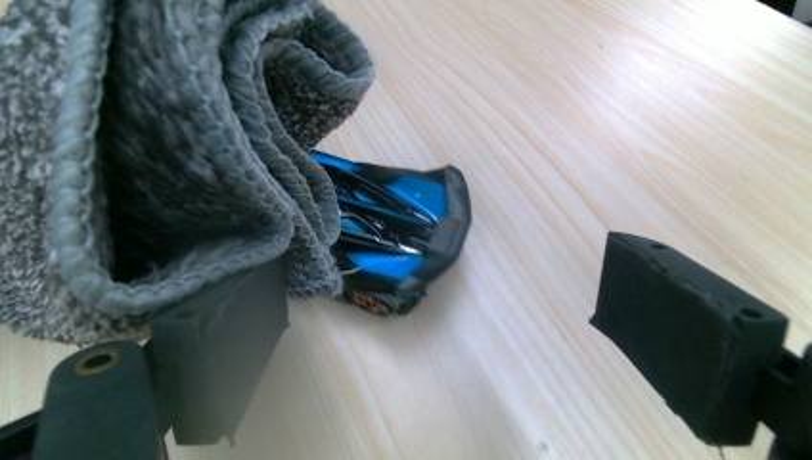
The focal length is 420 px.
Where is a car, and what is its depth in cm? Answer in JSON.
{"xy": [405, 206], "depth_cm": 18.5}
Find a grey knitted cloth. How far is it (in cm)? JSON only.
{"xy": [173, 98], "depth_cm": 6.5}
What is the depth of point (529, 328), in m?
0.181
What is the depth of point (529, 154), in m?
0.234
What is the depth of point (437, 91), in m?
0.266
